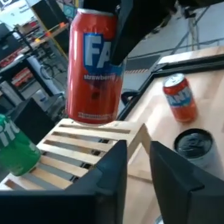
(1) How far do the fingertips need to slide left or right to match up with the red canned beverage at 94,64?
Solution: Left by 36 mm
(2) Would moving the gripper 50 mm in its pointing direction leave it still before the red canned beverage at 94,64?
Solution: Yes
